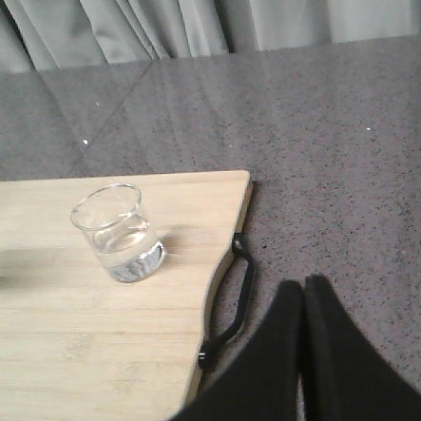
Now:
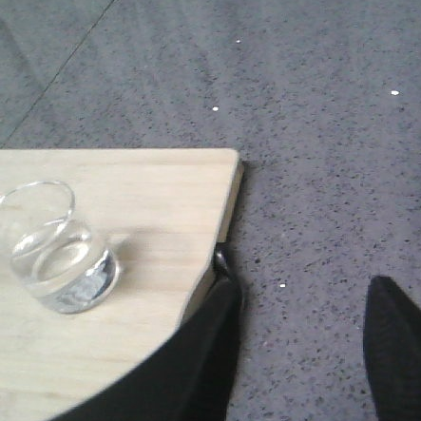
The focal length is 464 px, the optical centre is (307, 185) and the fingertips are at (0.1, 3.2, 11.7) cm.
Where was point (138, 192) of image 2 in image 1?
[175, 202]
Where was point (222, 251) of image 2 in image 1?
[239, 240]
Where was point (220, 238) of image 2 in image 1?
[237, 229]
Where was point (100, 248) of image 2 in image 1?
[153, 235]
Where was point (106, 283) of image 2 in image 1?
[156, 261]
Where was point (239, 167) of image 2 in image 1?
[250, 184]
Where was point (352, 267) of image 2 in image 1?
[334, 247]
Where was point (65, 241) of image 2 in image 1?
[127, 231]
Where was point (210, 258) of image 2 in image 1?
[230, 243]
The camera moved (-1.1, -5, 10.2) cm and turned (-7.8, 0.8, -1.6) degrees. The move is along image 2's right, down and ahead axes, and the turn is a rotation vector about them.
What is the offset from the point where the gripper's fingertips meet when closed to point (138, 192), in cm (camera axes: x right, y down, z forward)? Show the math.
Same point in image 1: (175, 202)
Lens distortion: small
With the camera's turn undone = (175, 202) rotated by (7.8, -0.8, 1.6) degrees = (168, 135)
Disparity in y = 135 - 192 = -57 px
Pixels from centre = 135 - 185 = -50 px
Depth = (focal length * move down - pixels from centre * move ahead) / disparity = (464 * (-5) - (-50) * 10.2) / (-57) = (-2320 - (-510)) / (-57) = -1810 / (-57) = 31.8 cm
Right of the camera = (x - centre x) * depth / focal length = (138 - 307) * 31.8 / 464 = -11.6 cm
Down from the camera = (y - centre y) * depth / focal length = (192 - 185) * 31.8 / 464 = 0.5 cm
From the fingertips = (right, down, depth) - fingertips = (-11.6, 0.5, 31.8) - (0.1, 3.2, 11.7) = (-11.7, -2.7, 20.1) cm
Would closing now pinch that exact spot? no
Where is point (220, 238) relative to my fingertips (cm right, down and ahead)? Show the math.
Same point in image 1: (237, 229)
Lens distortion: small
With the camera's turn undone = (237, 229) rotated by (7.8, -0.8, 1.6) degrees = (230, 164)
Disparity in y = 164 - 238 = -74 px
Pixels from centre = 164 - 185 = -21 px
Depth = (focal length * move down - pixels from centre * move ahead) / disparity = (464 * (-5) - (-21) * 10.2) / (-74) = (-2320 - (-214.2)) / (-74) = -2105.8 / (-74) = 28.5 cm
Right of the camera = (x - centre x) * depth / focal length = (220 - 307) * 28.5 / 464 = -5.3 cm
Down from the camera = (y - centre y) * depth / focal length = (238 - 185) * 28.5 / 464 = 3.3 cm
From the fingertips = (right, down, depth) - fingertips = (-5.3, 3.3, 28.5) - (0.1, 3.2, 11.7) = (-5.4, 0.1, 16.8) cm
Would closing now pinch that exact spot? no
